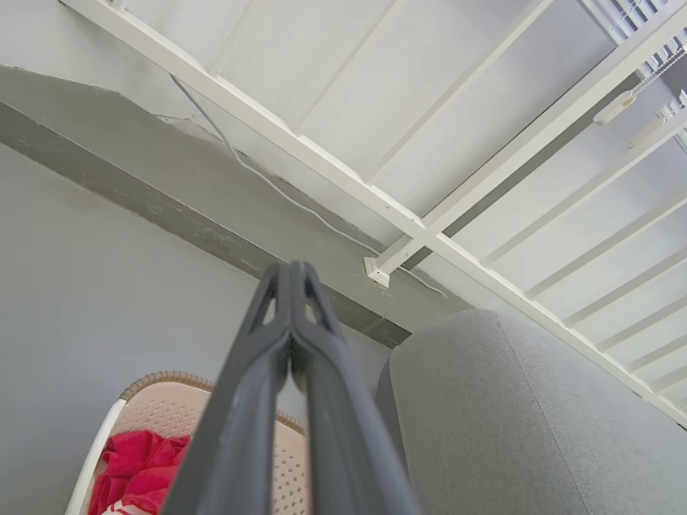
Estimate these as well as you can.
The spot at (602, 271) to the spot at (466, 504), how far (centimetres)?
84.6
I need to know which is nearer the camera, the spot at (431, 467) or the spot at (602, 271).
spot at (431, 467)
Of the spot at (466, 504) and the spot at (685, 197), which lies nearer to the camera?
spot at (466, 504)
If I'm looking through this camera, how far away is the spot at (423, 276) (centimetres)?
122.5
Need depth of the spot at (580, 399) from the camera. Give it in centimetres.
59.1
